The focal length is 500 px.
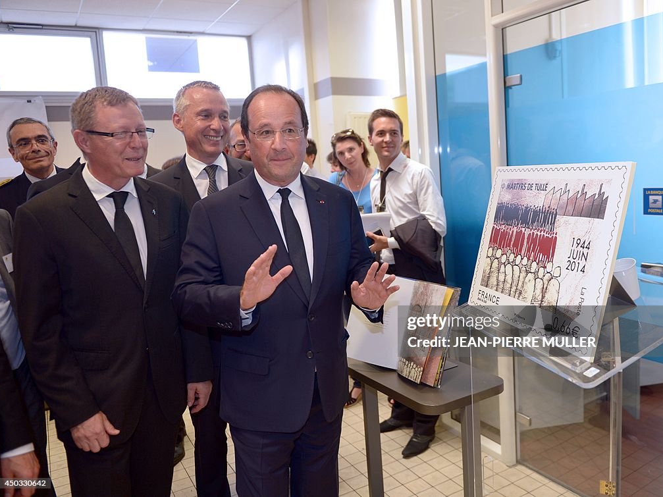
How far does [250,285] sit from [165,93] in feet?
19.2

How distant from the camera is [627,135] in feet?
6.47

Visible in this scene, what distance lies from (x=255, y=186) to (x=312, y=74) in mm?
4629

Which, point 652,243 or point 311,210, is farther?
point 652,243

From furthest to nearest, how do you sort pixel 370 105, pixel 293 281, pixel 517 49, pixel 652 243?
pixel 370 105, pixel 517 49, pixel 652 243, pixel 293 281

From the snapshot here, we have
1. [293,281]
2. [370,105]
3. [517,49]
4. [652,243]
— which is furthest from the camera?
[370,105]

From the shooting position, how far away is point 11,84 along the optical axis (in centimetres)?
567

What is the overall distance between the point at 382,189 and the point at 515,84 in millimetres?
894

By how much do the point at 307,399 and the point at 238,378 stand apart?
0.21 m

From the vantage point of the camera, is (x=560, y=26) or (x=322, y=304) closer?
(x=322, y=304)

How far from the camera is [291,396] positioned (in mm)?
1440

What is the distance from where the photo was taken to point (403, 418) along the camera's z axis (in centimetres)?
299

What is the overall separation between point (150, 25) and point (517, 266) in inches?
235

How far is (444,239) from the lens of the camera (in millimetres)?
2996

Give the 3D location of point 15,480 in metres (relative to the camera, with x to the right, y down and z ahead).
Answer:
(-0.78, 0.57, 1.23)

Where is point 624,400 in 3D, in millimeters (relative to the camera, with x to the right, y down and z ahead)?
(720, 374, 1233)

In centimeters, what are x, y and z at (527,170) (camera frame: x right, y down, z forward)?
(61, -24, 158)

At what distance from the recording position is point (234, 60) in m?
6.81

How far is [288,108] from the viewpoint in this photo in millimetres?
1475

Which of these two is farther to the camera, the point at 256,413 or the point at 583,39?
the point at 583,39

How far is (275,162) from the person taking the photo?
1460mm

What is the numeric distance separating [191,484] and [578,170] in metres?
2.36

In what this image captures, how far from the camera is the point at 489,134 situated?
8.42ft
